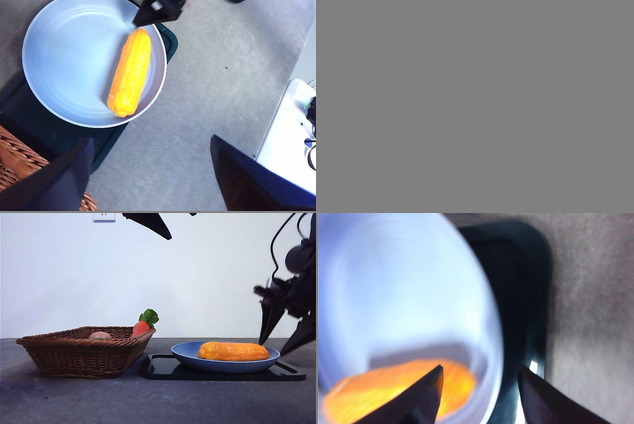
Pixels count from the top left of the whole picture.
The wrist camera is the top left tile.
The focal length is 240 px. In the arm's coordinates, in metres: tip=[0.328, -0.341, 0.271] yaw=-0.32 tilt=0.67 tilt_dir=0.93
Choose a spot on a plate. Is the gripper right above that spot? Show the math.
Plate: at (60, 55)
Going straight down, the gripper lands at: (114, 149)
Error right in the picture ~ -0.085 m
Error up in the picture ~ 0.134 m
Picture right, in the arm's axes = (cos(yaw), sin(yaw)) = (cos(-0.32), sin(-0.32)) = (0.949, -0.315)
Picture up, in the arm's axes = (-sin(yaw), cos(yaw)) = (0.315, 0.949)
Move = error right * picture right + error up * picture up = -0.085 * (0.949, -0.315) + 0.134 * (0.315, 0.949) = (-0.038, 0.154) m
Target = tip + move = (0.328, -0.341) + (-0.038, 0.154) = (0.290, -0.187) m
Length of the move = sqrt((-0.038)**2 + 0.154**2) = 0.159 m
Lined up (within 0.02 m)? 0.159 >= 0.02, so no
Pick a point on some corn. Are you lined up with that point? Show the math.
Corn: at (131, 72)
Going straight down, the gripper lands at: (114, 149)
Error right in the picture ~ 0.015 m
Error up in the picture ~ 0.104 m
Picture right, in the arm's axes = (cos(yaw), sin(yaw)) = (cos(-0.32), sin(-0.32)) = (0.949, -0.315)
Picture up, in the arm's axes = (-sin(yaw), cos(yaw)) = (0.315, 0.949)
Move = error right * picture right + error up * picture up = 0.015 * (0.949, -0.315) + 0.104 * (0.315, 0.949) = (0.047, 0.094) m
Target = tip + move = (0.328, -0.341) + (0.047, 0.094) = (0.375, -0.247) m
Length of the move = sqrt(0.047**2 + 0.094**2) = 0.105 m
Lined up (within 0.02 m)? 0.105 >= 0.02, so no
